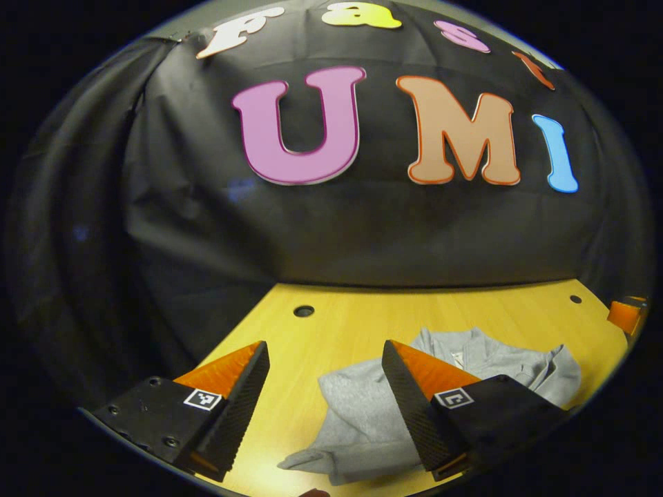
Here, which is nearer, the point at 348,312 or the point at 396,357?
the point at 396,357

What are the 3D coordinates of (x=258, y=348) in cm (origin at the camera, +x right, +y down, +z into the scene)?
(-4.6, 7.2, 12.2)

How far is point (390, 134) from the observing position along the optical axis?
33.7cm

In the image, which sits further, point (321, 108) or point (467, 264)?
point (467, 264)

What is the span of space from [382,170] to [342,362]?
39.4 cm

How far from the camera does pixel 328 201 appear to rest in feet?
1.371

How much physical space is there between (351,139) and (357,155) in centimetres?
3.6

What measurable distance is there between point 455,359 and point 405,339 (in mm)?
113

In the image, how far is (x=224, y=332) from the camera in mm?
567

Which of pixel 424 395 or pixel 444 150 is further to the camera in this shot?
pixel 444 150

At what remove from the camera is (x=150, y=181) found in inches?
15.48

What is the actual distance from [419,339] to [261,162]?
1.610 feet

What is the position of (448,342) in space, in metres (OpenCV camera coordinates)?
(0.220, 0.197, 0.338)

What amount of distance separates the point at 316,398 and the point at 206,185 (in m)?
0.524

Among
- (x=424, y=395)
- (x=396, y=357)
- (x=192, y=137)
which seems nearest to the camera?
(x=424, y=395)

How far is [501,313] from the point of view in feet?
1.285

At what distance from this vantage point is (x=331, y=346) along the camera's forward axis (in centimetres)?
38.3

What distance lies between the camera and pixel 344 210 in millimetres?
422

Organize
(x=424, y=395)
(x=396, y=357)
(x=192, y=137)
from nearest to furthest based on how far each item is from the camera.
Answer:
(x=424, y=395), (x=396, y=357), (x=192, y=137)

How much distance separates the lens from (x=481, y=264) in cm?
42.8

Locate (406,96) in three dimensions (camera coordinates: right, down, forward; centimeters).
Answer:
(14.0, -31.9, 29.8)

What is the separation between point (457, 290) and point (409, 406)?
535 mm

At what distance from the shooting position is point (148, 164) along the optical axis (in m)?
0.372
